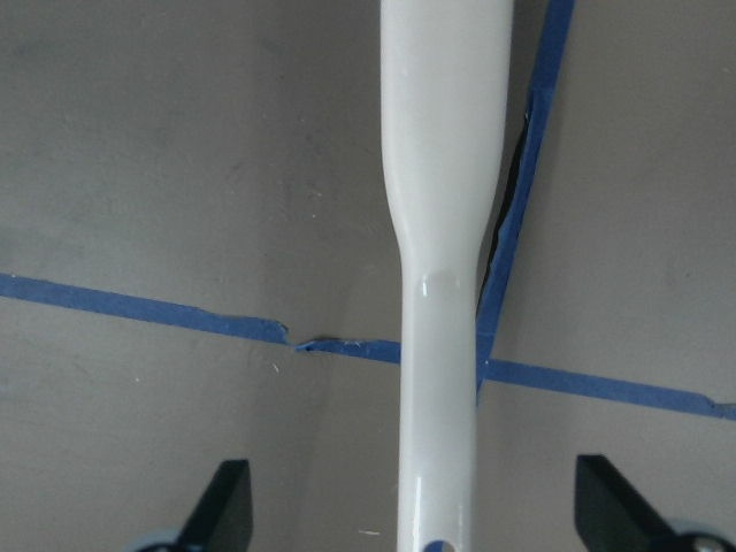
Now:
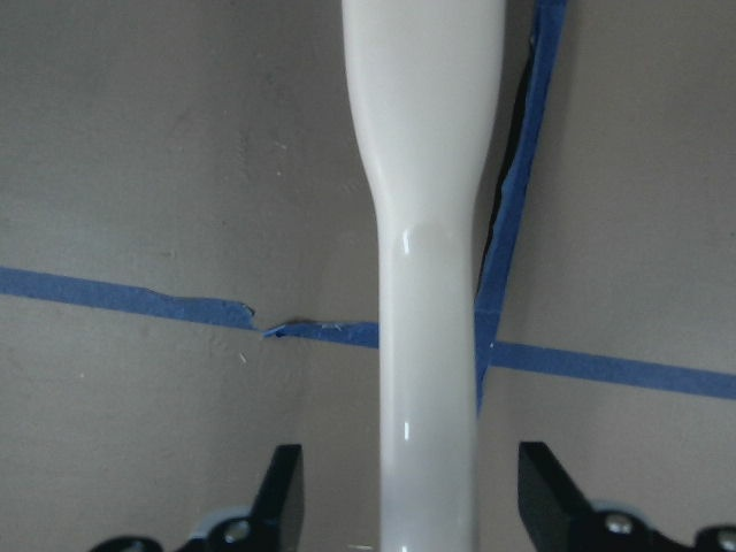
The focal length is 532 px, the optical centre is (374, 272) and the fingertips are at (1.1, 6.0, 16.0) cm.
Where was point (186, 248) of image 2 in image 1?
[233, 275]
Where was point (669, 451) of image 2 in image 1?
[634, 455]
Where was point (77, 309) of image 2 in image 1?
[137, 324]
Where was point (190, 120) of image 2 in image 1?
[242, 170]
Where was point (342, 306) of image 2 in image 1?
[362, 326]
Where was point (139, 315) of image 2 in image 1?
[190, 330]
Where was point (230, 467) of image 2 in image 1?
[260, 461]
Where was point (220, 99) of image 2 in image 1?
[268, 154]
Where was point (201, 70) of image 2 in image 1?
[253, 130]
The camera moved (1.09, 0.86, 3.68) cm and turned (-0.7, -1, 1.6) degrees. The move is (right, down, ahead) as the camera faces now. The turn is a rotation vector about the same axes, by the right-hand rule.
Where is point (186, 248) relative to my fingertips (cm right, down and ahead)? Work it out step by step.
Match in image 1: (233, 275)
Lens distortion: small
Without the rotation = (233, 275) rotated by (0.7, 1, -1.6) degrees = (243, 272)
Parallax in x = 243 - 186 = 57 px
Pixels from centre = 243 - 374 = -131 px
Depth = (focal length · move right - pixels from centre · move ahead) / parallax = (532 · 1.09 - (-131) · 3.68) / 57 = (579.88 - (-482.08)) / 57 = 1061.96 / 57 = 18.6 cm
Right of the camera = (x - centre x) · depth / focal length = (186 - 374) · 18.6 / 532 = -6.6 cm
Down from the camera = (y - centre y) · depth / focal length = (248 - 272) · 18.6 / 532 = -0.8 cm
From the fingertips = (right, down, depth) - fingertips = (-6.6, -0.8, 18.6) - (1.1, 6.0, 16.0) = (-7.7, -6.8, 2.6) cm
Between the fingers? no
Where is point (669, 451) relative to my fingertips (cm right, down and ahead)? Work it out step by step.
Match in image 1: (634, 455)
Lens distortion: small
Without the rotation = (634, 455) rotated by (0.7, 1, -1.6) degrees = (649, 442)
Parallax in x = 649 - 669 = -20 px
Pixels from centre = 649 - 374 = 275 px
Depth = (focal length · move right - pixels from centre · move ahead) / parallax = (532 · 1.09 - 275 · 3.68) / (-20) = (579.88 - 1012) / (-20) = -432.12 / (-20) = 21.6 cm
Right of the camera = (x - centre x) · depth / focal length = (669 - 374) · 21.6 / 532 = 12.0 cm
Down from the camera = (y - centre y) · depth / focal length = (451 - 272) · 21.6 / 532 = 7.3 cm
From the fingertips = (right, down, depth) - fingertips = (12.0, 7.3, 21.6) - (1.1, 6.0, 16.0) = (10.9, 1.3, 5.6) cm
Between the fingers? no
